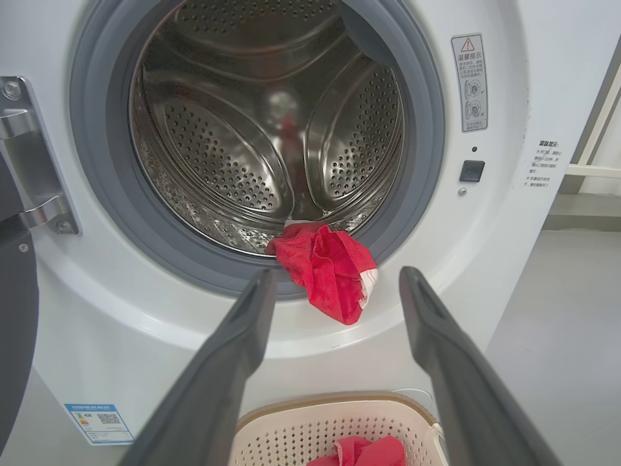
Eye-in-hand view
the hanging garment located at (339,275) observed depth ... 333 millimeters
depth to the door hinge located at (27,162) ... 263 millimeters
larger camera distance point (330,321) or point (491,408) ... Point (330,321)
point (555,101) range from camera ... 248 millimeters
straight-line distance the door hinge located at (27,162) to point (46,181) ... 20 millimeters
